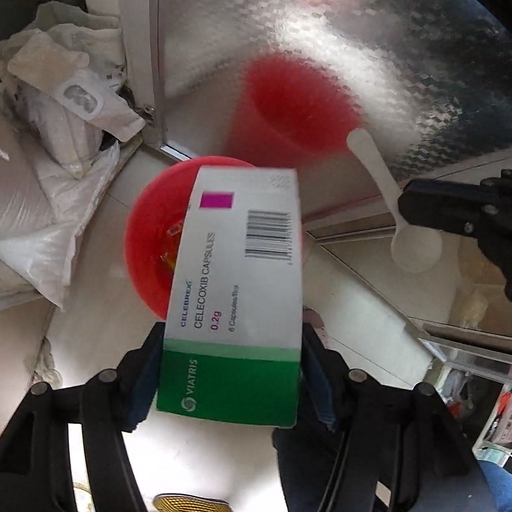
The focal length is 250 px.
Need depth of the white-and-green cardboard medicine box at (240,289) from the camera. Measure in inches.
3.7 in

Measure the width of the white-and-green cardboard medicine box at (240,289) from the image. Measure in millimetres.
51 mm

